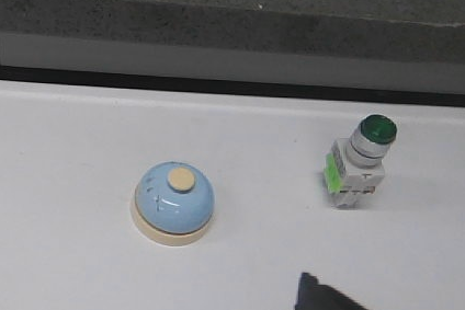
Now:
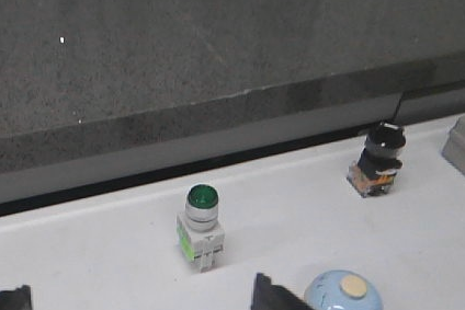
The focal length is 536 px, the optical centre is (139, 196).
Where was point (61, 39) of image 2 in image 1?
out of view
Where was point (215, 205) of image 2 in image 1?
[389, 143]
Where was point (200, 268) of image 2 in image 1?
[338, 204]
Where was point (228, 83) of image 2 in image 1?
[437, 9]
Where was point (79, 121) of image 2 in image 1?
[260, 6]
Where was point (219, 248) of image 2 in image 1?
[371, 189]
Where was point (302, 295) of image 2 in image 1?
[441, 265]
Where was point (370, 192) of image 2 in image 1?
out of view
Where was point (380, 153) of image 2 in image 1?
out of view
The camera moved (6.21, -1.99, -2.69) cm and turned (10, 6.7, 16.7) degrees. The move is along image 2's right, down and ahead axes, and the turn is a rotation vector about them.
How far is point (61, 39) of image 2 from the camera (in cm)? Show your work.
Same point in image 1: out of view, so can't triangulate
Estimated depth ≈ 59.1 cm
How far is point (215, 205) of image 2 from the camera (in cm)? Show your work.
Same point in image 1: (389, 143)
Lens distortion: small
Without the rotation = (389, 143) rotated by (-10, -6.7, -16.7) degrees = (304, 179)
Shift in x = 304 − 215 = 89 px
Pixels from centre = 304 − 139 = 165 px
Depth = (focal length × move right − pixels from centre × move ahead) ÷ shift = (536 × 6.21 − 165 × (-2.69)) ÷ 89 = (3328.56 − (-443.85)) ÷ 89 = 3772.41 ÷ 89 = 42.4 cm
